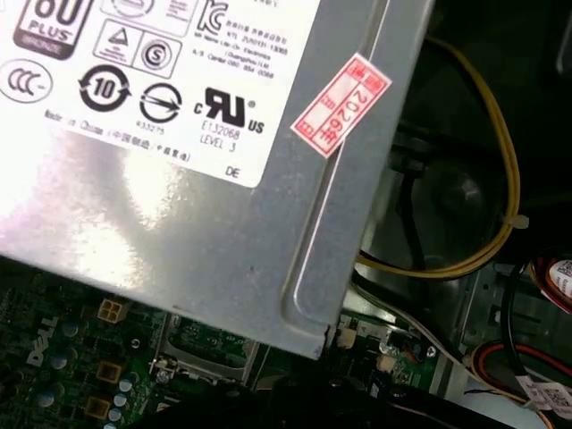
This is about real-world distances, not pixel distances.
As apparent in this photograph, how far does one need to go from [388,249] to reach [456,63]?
11.1 cm

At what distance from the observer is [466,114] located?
0.557 ft

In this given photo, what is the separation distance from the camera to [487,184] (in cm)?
20.8

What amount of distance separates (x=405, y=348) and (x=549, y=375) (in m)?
0.06

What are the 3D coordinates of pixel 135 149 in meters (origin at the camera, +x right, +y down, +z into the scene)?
(-0.021, -0.010, 0.049)

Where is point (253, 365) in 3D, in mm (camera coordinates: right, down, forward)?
(-16, 76, 182)

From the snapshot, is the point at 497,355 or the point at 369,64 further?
the point at 497,355

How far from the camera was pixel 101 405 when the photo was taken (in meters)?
0.17

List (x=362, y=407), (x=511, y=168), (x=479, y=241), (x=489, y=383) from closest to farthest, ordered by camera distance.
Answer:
(x=362, y=407), (x=511, y=168), (x=489, y=383), (x=479, y=241)

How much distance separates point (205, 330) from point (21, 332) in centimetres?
9.5

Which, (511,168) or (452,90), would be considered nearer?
(511,168)

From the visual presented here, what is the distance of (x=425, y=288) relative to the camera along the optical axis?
0.20m

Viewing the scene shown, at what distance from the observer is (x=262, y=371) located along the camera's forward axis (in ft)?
0.60

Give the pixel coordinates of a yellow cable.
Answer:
(513, 180)

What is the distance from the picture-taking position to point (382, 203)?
0.676ft

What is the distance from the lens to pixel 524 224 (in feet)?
0.42

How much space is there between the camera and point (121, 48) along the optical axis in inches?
1.98

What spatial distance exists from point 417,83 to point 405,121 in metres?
0.04
